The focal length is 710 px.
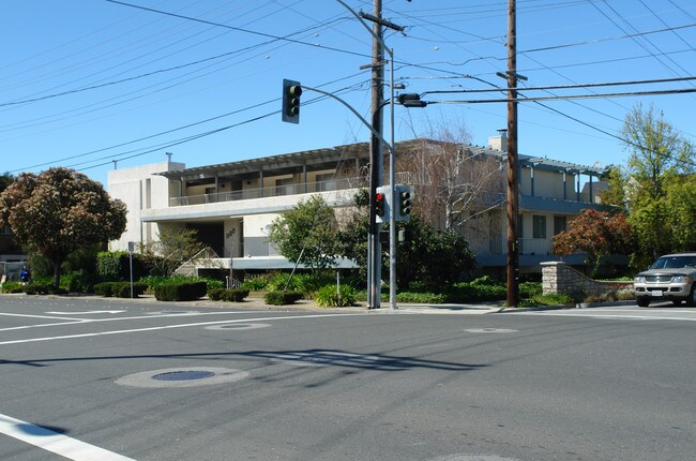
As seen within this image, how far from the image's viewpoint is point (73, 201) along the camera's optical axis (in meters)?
41.0

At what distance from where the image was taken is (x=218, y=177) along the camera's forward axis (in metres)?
50.6

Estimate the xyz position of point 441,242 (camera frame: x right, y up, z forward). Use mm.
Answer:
(3798, -499, 28594)

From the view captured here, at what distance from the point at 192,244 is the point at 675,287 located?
2788 centimetres

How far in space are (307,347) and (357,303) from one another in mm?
14747

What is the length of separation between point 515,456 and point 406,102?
60.5 ft

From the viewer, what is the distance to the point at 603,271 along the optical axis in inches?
1721

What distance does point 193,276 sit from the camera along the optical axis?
41.8m

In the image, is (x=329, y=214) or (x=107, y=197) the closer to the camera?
(x=329, y=214)

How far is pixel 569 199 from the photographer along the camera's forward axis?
44.8m

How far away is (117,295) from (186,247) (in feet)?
21.5

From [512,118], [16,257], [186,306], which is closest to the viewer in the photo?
[512,118]

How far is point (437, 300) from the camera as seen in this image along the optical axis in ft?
89.8

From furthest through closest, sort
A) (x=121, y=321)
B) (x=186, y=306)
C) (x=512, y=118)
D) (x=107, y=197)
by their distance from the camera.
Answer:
1. (x=107, y=197)
2. (x=186, y=306)
3. (x=512, y=118)
4. (x=121, y=321)

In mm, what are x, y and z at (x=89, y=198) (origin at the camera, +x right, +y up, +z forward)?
(-14800, 1808, 40375)

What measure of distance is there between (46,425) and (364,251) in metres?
21.8

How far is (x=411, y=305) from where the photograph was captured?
87.7ft

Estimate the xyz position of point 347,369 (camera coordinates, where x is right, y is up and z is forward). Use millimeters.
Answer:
(-8, -2107, 10719)

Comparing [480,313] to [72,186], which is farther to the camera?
[72,186]

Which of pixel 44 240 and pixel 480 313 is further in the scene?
pixel 44 240

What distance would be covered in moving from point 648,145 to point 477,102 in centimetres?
2196

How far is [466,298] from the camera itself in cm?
2816

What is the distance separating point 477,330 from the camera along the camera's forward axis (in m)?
15.7
